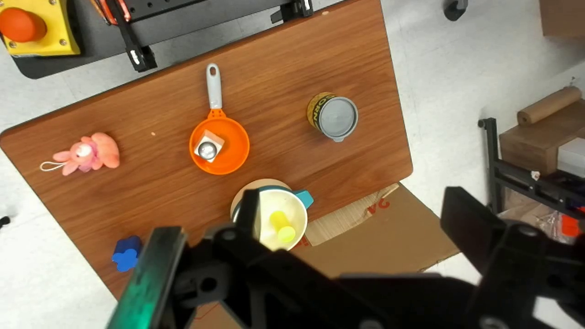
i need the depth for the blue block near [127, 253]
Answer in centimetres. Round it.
51 centimeters
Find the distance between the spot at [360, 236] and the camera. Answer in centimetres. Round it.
60 centimeters
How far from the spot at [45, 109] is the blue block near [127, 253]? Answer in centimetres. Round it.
85 centimeters
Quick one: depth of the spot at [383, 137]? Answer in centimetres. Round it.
60 centimeters
